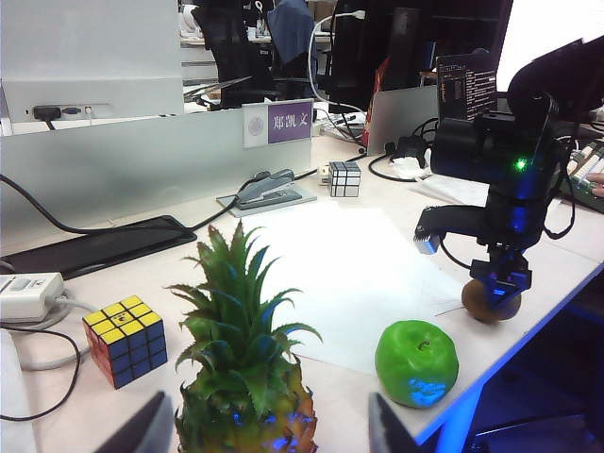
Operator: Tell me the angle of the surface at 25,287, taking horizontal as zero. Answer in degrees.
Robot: around 2°
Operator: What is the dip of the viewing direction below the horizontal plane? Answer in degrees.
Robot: around 28°
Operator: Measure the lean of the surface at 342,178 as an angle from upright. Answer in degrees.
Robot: around 2°
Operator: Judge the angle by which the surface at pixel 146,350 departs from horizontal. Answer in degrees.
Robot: around 89°
